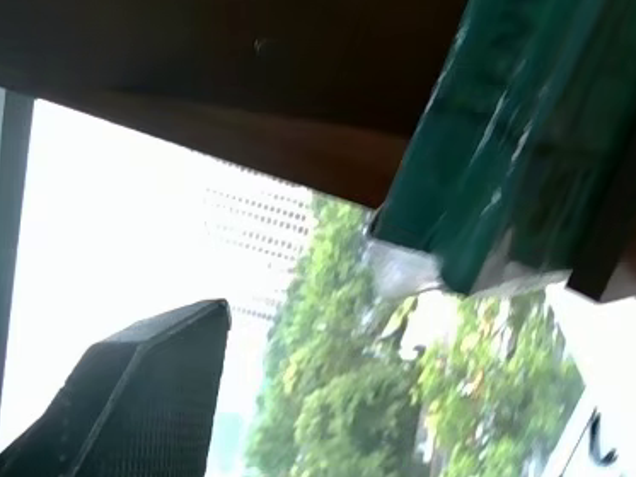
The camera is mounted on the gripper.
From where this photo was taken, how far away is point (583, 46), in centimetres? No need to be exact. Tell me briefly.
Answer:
10 centimeters.
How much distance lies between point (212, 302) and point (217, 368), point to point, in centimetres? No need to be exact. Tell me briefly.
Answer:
Approximately 1 centimeter.
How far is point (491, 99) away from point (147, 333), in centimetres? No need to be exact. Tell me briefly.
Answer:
approx 6 centimeters
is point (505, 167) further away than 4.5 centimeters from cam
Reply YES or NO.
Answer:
YES
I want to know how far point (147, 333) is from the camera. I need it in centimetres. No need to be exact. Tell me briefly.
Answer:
Roughly 8 centimeters from the viewpoint.
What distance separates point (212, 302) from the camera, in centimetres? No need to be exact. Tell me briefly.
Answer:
It's about 10 centimeters away.
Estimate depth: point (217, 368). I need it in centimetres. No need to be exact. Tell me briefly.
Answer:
Depth: 10 centimeters.
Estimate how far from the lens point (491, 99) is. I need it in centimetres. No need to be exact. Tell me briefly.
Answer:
Close to 10 centimeters.
